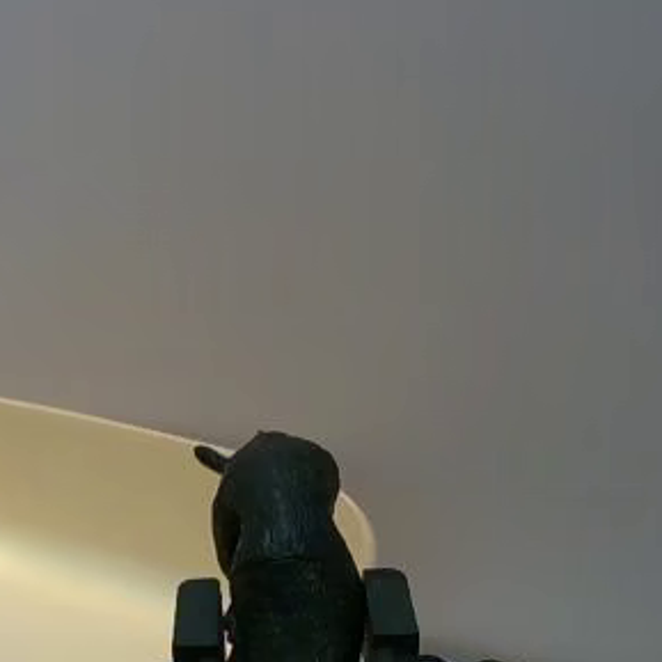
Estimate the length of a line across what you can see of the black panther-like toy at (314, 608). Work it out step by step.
Physical span ≈ 2.4 cm
Endpoints: (227, 617), (364, 604)
Span in the image = √((364 - 227)² + (617 - 604)²) = 138 px
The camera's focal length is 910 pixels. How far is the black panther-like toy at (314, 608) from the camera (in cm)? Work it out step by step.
Depth = focal length · physical span / span in the image = 910 · 2.4 / 138 = 15.8 cm
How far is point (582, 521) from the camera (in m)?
0.319
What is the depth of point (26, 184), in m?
0.336
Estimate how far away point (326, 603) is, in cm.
15.8
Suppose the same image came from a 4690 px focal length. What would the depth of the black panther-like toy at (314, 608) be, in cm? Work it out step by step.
Depth = focal length · physical span / span in the image = 4690 · 2.4 / 138 = 81.6 cm
